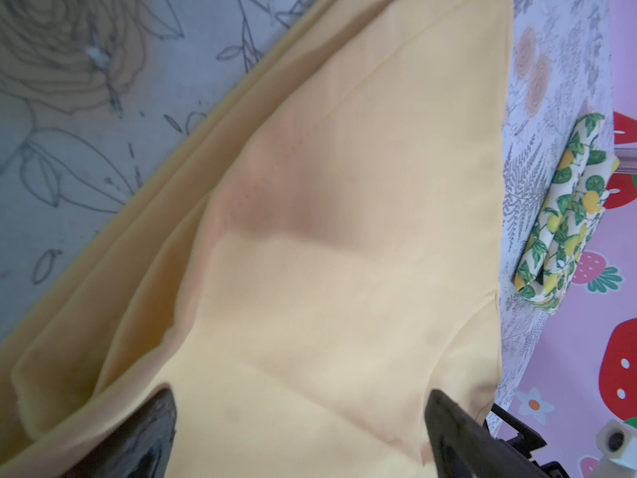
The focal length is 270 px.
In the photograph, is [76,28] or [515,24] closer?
[76,28]

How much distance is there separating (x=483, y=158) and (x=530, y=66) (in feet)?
0.244

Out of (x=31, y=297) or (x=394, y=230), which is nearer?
(x=31, y=297)

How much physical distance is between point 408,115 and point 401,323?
105 mm

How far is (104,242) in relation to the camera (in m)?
0.066

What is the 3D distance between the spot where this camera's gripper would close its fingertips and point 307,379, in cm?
3.0

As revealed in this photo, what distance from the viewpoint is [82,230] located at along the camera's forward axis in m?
0.064

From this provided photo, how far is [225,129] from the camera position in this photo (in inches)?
3.04

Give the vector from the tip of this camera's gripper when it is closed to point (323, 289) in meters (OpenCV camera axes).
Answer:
(0.007, -0.033, 0.022)

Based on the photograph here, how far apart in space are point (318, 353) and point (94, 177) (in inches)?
4.05

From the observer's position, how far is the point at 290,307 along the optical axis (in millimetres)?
106

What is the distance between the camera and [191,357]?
87 mm

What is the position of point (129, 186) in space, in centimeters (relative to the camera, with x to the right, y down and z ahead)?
(-5.0, -1.3, 6.8)

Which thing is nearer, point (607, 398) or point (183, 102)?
point (183, 102)

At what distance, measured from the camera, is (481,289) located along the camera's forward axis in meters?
0.236

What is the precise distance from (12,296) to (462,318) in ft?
0.835

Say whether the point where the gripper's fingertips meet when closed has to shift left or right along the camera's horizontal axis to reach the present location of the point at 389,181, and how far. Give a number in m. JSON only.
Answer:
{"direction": "right", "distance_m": 0.037}

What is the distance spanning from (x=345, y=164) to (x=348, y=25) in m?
0.042

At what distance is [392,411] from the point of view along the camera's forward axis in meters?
0.181

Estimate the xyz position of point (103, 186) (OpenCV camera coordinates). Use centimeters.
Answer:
(-5.4, -1.2, 6.5)

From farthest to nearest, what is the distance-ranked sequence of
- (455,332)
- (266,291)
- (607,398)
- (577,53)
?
(607,398), (577,53), (455,332), (266,291)

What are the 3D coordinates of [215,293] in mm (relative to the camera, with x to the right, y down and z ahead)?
(-35, 17, 86)

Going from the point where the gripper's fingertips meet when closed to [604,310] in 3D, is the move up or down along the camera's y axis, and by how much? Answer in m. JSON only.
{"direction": "down", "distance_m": 0.071}

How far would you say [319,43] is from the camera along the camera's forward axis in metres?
0.089

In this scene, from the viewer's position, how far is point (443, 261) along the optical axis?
172 mm

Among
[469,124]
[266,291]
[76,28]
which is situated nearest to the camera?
[76,28]

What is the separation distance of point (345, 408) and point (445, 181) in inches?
5.08
